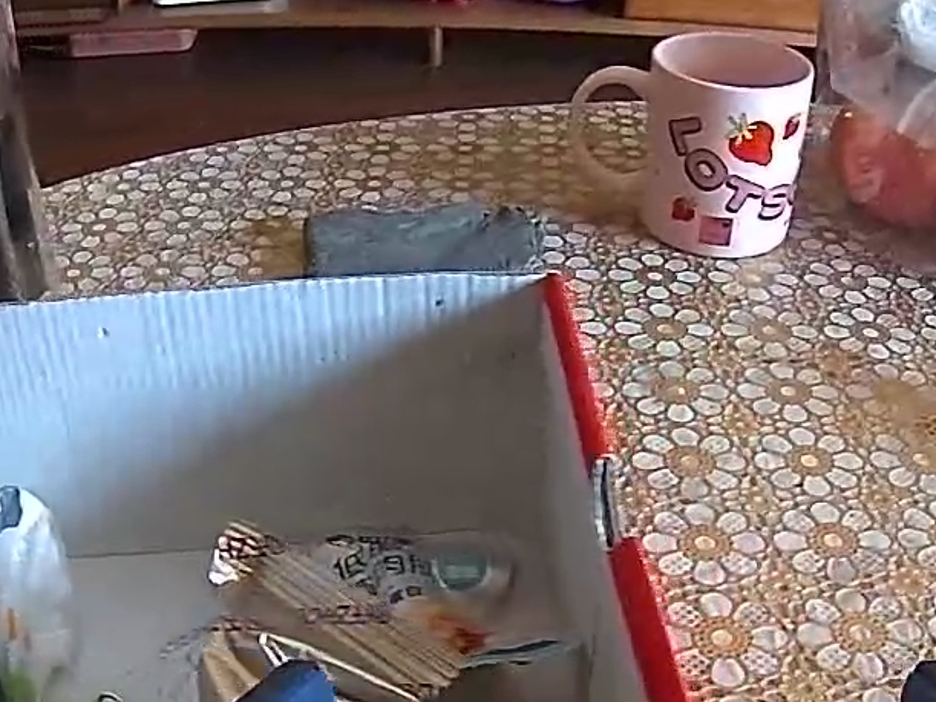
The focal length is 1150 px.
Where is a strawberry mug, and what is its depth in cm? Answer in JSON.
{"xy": [728, 100], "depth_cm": 51.2}
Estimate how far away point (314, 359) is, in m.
0.34
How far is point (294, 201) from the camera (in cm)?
58.5
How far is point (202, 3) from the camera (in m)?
1.73
